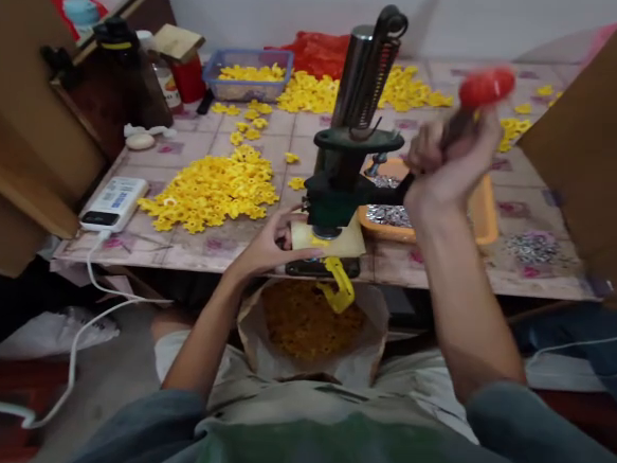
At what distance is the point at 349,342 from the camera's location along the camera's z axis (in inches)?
35.99

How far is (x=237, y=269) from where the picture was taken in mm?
461

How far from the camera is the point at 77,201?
590 mm

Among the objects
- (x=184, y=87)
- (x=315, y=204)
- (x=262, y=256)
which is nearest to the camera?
(x=315, y=204)

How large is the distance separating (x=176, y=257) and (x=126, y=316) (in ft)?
2.775

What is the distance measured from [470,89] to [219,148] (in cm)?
57.3

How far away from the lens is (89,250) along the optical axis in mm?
517

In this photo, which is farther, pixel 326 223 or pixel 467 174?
pixel 326 223

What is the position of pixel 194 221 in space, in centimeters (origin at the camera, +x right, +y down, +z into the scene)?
(-19.9, -2.4, 56.0)

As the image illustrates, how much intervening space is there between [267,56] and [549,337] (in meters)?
1.156

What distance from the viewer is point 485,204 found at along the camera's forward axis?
565mm

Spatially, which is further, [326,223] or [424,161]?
[326,223]

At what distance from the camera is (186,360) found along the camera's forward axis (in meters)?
0.400

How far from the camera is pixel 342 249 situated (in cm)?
49.3

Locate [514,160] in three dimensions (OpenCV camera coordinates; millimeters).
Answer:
(428, -195, 756)

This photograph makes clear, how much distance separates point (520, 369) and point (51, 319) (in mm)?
1130

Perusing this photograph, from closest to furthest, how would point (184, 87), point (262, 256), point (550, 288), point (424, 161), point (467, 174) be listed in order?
point (467, 174)
point (424, 161)
point (262, 256)
point (550, 288)
point (184, 87)

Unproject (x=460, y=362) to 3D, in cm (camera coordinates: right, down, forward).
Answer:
(15.8, 18.3, 35.6)

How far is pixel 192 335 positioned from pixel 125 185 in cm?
38.8

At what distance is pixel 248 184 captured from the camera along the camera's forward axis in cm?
60.8

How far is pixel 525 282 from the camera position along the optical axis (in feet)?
1.835

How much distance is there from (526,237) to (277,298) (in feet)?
2.124
